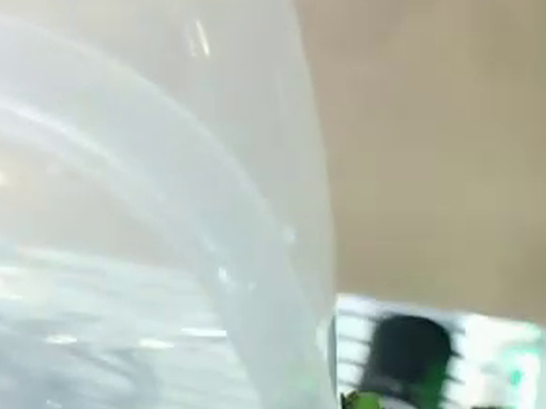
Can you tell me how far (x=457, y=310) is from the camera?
0.357 meters

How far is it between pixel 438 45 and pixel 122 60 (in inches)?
5.72

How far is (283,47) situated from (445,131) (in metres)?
0.083

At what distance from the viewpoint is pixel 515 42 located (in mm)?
269

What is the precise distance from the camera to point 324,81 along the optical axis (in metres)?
0.309

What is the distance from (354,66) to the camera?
0.300 metres

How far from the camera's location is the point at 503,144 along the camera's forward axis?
29.6 cm

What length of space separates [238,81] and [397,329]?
30.0cm

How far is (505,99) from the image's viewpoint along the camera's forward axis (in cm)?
28.4

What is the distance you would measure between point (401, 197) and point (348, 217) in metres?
0.031

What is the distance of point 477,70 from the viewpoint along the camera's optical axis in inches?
11.08

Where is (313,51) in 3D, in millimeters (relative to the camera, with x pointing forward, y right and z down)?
(303, 18, -70)

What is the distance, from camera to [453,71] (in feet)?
0.938

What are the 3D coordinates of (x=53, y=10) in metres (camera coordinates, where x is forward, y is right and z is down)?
(0.318, -0.109, -0.098)

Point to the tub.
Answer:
[0, 236]
